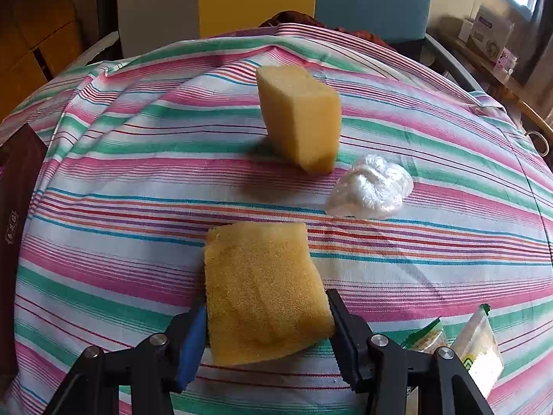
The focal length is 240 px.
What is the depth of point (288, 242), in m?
0.11
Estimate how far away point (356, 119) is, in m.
0.20
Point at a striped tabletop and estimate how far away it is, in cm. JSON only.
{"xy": [114, 191], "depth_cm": 16.0}
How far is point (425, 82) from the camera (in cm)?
27.1
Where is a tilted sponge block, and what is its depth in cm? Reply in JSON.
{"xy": [300, 119], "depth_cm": 12.2}
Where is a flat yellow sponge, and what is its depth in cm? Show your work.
Location: (261, 289)
Endpoints: (207, 299), (321, 280)
Span in the image = √((321 - 207)² + (299 - 280)²) = 116 px
Real span ≈ 5.4 cm
Depth = focal length × real span / span in the image = 240 × 5.4 / 116 = 11.2 cm
